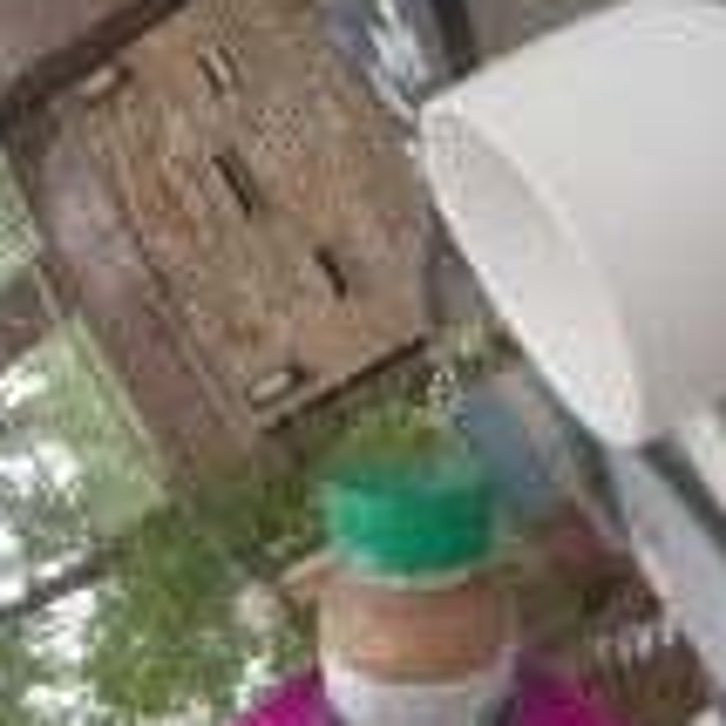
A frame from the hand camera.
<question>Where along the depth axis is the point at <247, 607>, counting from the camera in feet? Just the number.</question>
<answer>8.4</answer>
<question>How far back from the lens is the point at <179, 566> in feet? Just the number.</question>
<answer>9.1</answer>
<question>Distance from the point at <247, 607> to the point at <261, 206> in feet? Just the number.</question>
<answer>6.9</answer>
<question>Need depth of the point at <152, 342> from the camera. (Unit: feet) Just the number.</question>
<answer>11.2</answer>
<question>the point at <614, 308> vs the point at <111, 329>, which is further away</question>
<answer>point at <111, 329></answer>
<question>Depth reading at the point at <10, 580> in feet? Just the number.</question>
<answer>11.1</answer>
